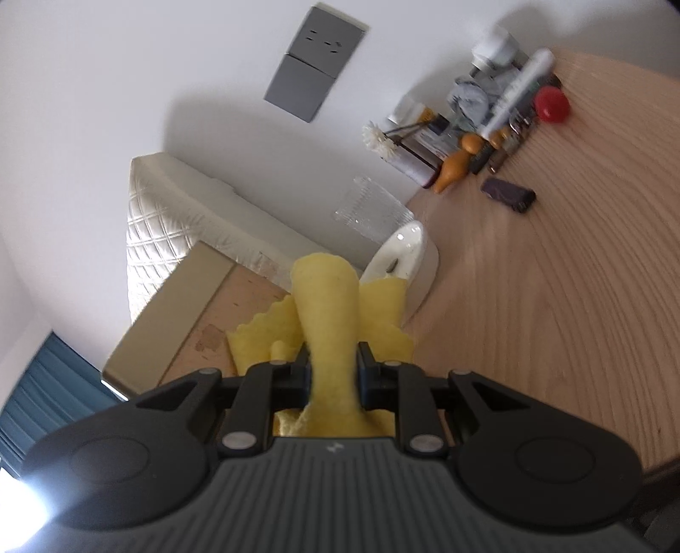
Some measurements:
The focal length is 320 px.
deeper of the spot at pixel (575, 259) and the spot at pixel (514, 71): The spot at pixel (514, 71)
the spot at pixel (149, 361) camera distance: 136 mm
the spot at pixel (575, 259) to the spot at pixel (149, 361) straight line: 229 mm
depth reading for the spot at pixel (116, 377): 125 mm
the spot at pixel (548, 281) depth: 150 mm
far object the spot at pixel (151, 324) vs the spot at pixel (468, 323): The spot at pixel (468, 323)
